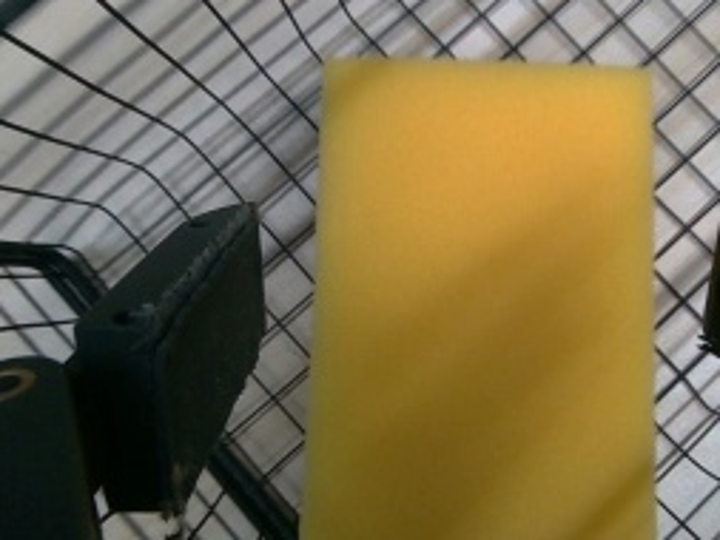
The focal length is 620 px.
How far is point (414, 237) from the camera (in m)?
0.122
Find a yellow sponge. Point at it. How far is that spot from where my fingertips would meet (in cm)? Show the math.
Where the fingertips would meet: pixel (485, 240), depth ≈ 11.4 cm
Yellow sponge: pixel (479, 433), depth ≈ 11.6 cm
Ahead = object depth - fingertip depth = 11.6 - 11.4 = 0.2 cm
Right of the fingertips ≈ -0.1 cm
Down from the fingertips ≈ 3.7 cm
Total distance = sqrt(ahead^2 + right^2 + down^2) = sqrt(0.2^2 + (-0.1)^2 + 3.7^2) = 3.7 cm
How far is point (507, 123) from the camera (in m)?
0.126
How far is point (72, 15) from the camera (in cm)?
16.2
